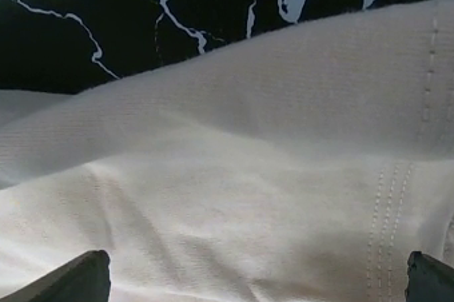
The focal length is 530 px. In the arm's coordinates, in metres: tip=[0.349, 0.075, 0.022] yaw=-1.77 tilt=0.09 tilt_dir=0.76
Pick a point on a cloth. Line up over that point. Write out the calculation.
Cloth: at (259, 183)
Spot straight below the gripper: (255, 248)
Offset right in the image ~ 0.001 m
Offset up in the image ~ 0.025 m
Image right, in the arm's axes = (cos(yaw), sin(yaw)) = (cos(-1.77), sin(-1.77)) = (-0.198, -0.980)
Image up, in the arm's axes = (-sin(yaw), cos(yaw)) = (0.980, -0.198)
Move = offset right * image right + offset up * image up = 0.001 * (-0.198, -0.980) + 0.025 * (0.980, -0.198) = (0.024, -0.006) m
Target = tip + move = (0.349, 0.075) + (0.024, -0.006) = (0.373, 0.069) m
Length of the move = sqrt(0.024**2 + (-0.006)**2) = 0.025 m
Lined up before moving (within 0.02 m)? 0.025 >= 0.02, so no
